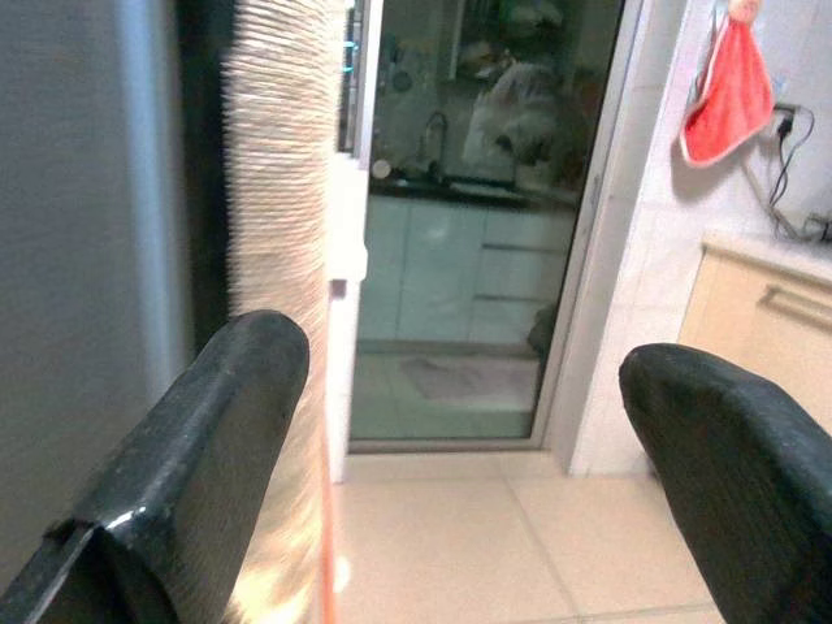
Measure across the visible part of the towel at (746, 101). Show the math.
Actual size ≈ 15.0 cm
Edges: (702, 85), (771, 111)
Size in pixels = √((771 - 702)² + (111 - 85)²) = 74 px
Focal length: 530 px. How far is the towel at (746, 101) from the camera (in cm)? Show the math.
Depth = focal length · actual size / size in pixels = 530 · 15.0 / 74 = 107.4 cm
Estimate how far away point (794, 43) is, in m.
1.09
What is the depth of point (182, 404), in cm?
6.8
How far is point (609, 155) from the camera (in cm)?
122.3
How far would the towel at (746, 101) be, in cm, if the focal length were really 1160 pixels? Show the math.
Depth = focal length · actual size / size in pixels = 1160 · 15.0 / 74 = 235.1 cm
